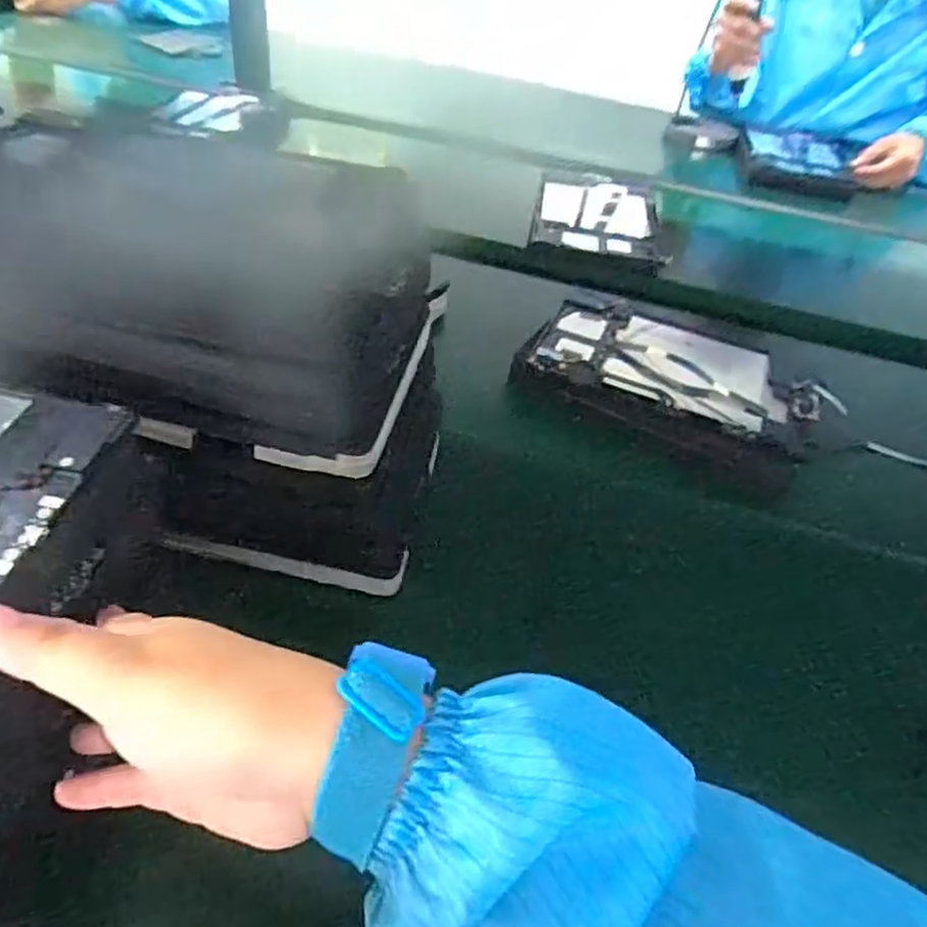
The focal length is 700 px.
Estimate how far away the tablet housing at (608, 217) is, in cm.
88.2
